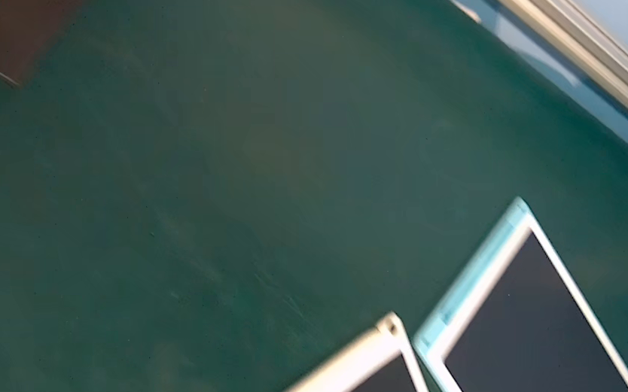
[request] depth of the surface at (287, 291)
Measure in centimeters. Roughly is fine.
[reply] roughly 34 cm
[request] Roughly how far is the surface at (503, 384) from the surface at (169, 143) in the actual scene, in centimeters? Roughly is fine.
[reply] roughly 31 cm
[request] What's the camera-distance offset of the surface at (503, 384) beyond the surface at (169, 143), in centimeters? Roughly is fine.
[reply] roughly 10 cm
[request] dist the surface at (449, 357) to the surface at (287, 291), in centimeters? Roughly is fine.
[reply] roughly 14 cm
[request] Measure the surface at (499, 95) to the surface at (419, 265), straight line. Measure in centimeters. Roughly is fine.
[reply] roughly 19 cm
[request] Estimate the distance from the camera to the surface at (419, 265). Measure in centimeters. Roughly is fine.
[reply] roughly 39 cm
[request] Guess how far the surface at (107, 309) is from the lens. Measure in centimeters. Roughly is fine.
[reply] roughly 28 cm
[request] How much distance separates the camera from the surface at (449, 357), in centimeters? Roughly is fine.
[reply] roughly 39 cm
